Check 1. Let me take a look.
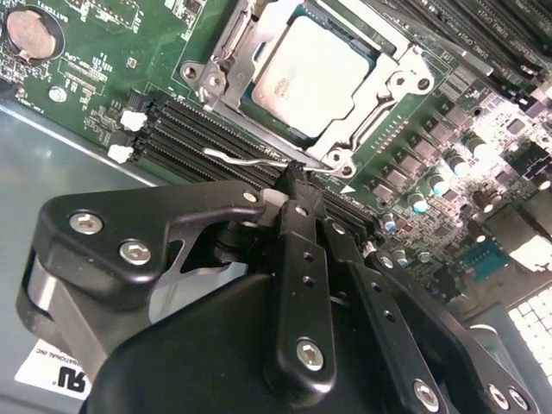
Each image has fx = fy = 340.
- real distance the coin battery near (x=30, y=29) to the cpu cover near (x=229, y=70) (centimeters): 8.7
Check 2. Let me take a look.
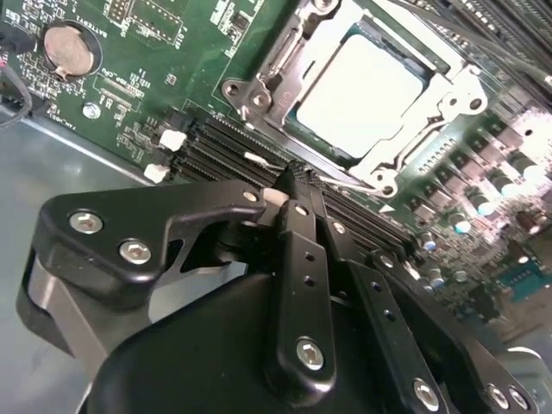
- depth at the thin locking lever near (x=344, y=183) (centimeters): 17.9
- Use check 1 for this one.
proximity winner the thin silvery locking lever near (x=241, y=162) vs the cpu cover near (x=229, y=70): cpu cover
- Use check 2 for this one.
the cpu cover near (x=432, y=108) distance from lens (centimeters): 15.1
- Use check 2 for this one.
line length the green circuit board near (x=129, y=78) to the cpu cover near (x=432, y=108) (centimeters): 13.6
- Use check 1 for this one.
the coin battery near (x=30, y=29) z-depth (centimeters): 14.7
